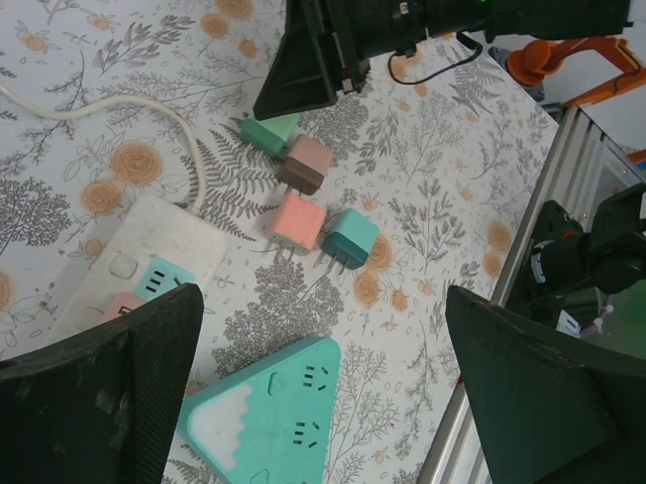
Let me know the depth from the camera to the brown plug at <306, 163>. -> 37.0 centimeters
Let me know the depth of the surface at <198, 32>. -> 39.4 centimeters
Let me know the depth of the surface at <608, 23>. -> 24.2 centimeters
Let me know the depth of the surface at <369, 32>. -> 29.7 centimeters
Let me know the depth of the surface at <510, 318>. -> 10.5 centimeters
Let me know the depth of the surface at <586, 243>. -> 43.1 centimeters
